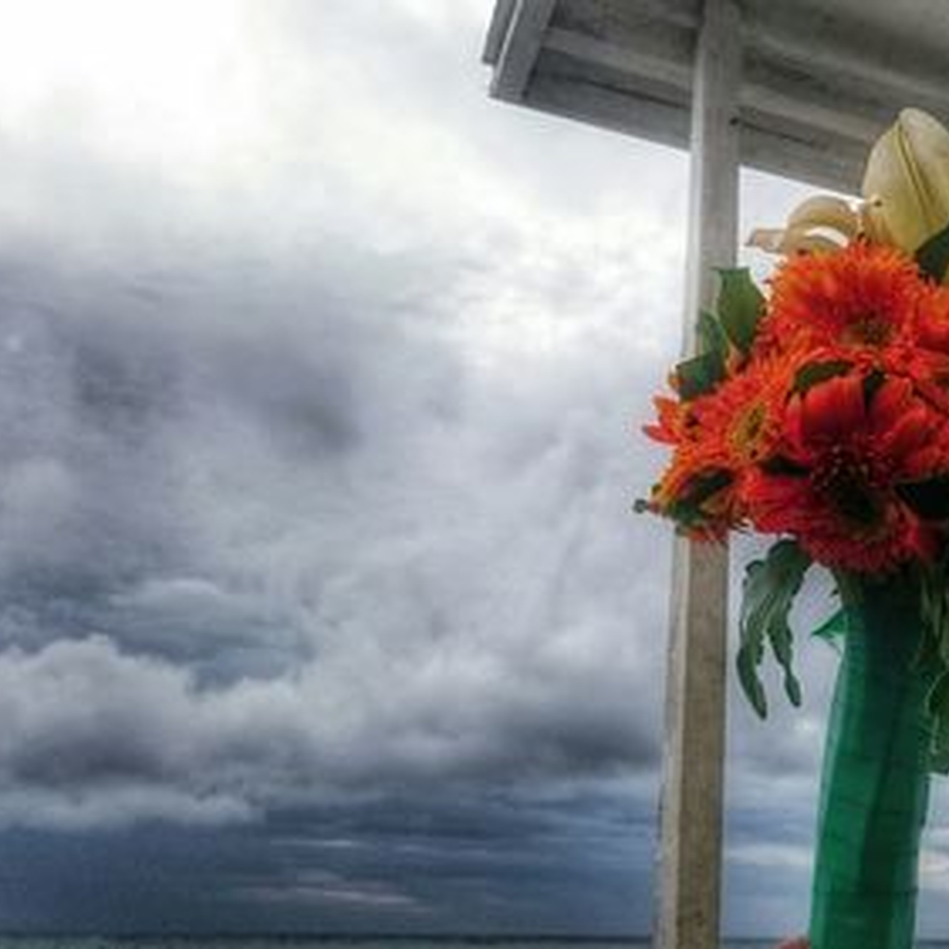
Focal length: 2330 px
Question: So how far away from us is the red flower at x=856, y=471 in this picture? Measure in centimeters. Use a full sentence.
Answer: In this image, the depth of the red flower at x=856, y=471 is roughly 116.2 centimeters.

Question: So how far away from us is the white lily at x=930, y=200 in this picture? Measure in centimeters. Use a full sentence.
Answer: In this image, the depth of the white lily at x=930, y=200 is roughly 126.9 centimeters.

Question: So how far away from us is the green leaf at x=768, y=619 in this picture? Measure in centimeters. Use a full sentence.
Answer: In this image, the depth of the green leaf at x=768, y=619 is roughly 131.5 centimeters.

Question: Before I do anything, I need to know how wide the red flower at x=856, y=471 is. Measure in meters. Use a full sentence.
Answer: The width across the red flower at x=856, y=471 works out to 0.097 meters.

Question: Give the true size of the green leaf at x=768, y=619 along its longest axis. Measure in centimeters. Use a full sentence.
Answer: The longest side of the green leaf at x=768, y=619 is approximately 9.8 centimeters.

